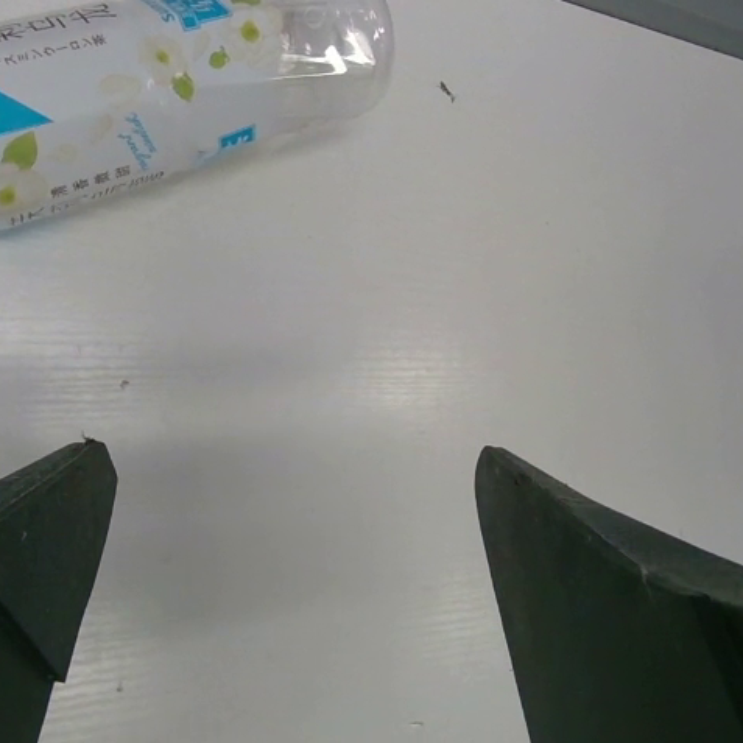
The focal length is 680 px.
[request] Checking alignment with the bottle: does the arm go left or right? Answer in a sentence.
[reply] Pretty sure it's left.
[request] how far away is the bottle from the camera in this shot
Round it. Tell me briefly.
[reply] Approximately 8 in.
